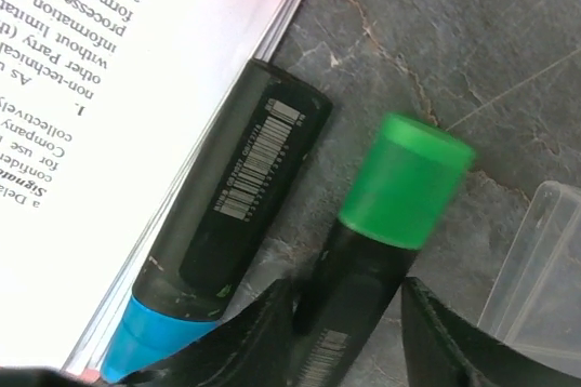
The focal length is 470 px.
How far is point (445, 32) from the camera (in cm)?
12.2
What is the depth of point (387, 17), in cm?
11.9
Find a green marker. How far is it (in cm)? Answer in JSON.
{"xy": [419, 160], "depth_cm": 12.1}
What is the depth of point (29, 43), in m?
0.10
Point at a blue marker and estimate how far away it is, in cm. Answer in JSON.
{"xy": [275, 111], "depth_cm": 11.2}
